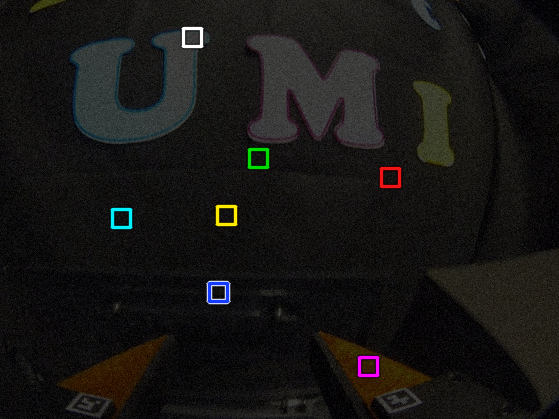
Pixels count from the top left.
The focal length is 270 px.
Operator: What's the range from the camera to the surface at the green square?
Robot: ~596 mm.
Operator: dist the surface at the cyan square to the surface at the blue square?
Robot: ~427 mm.
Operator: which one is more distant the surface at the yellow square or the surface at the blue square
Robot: The surface at the yellow square.
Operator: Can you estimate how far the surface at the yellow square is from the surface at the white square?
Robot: ~507 mm.
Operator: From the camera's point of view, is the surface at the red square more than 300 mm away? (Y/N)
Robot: Y.
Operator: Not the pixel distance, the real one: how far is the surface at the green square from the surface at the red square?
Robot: ~369 mm.
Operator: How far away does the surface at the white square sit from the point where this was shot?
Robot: ~496 mm.
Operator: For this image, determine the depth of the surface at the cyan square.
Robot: ~537 mm.
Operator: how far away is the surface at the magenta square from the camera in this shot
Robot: ~103 mm.
